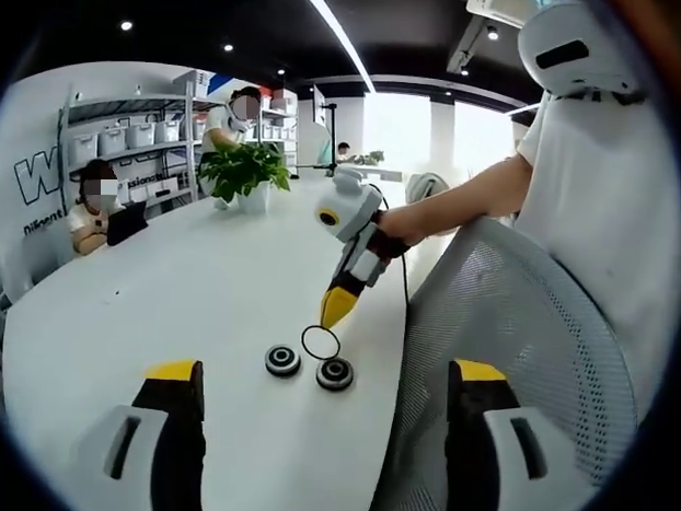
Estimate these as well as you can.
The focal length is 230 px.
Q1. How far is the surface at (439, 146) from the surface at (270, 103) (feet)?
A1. 13.3 feet.

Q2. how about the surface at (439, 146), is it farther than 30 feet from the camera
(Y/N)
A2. N.

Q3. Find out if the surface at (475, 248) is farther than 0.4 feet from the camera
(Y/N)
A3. Y.

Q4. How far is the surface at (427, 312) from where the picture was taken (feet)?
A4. 1.1 feet.

